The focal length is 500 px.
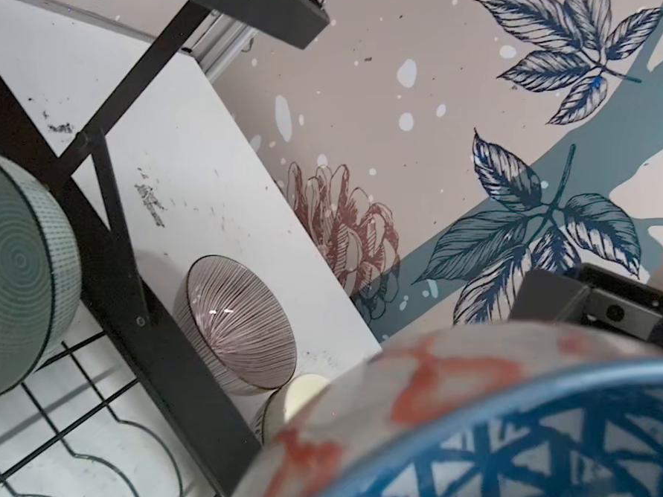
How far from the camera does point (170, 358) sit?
0.318 m

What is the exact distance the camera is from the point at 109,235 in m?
0.312

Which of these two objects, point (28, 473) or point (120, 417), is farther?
point (120, 417)

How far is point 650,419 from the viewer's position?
9.9 cm

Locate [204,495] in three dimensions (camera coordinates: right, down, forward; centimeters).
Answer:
(-8.7, 15.9, 33.2)

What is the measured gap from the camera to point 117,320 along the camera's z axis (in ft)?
1.063

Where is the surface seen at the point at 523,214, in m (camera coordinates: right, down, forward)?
(0.269, -0.042, 0.705)

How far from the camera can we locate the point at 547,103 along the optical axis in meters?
0.677

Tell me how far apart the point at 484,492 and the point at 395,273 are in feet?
2.198

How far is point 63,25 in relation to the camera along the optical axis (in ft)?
1.783

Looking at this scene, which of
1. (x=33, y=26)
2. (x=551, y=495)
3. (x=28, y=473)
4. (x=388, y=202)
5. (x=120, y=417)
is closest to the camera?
(x=551, y=495)

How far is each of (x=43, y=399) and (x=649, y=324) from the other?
300 millimetres

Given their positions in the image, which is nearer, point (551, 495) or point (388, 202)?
point (551, 495)

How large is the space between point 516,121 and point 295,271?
0.353 metres

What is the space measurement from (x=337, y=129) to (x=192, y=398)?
1.779 ft

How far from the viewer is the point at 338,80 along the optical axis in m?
0.775

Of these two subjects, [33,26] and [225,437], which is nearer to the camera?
[225,437]

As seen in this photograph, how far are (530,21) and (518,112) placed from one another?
105 millimetres

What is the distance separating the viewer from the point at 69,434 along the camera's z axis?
11.19 inches

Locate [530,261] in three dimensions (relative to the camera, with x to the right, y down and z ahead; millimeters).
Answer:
(283, 20, 711)

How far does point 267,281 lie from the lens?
0.581 meters

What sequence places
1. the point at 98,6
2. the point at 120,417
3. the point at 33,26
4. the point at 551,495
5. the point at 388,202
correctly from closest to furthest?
1. the point at 551,495
2. the point at 120,417
3. the point at 33,26
4. the point at 98,6
5. the point at 388,202

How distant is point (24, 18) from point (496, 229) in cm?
59.8
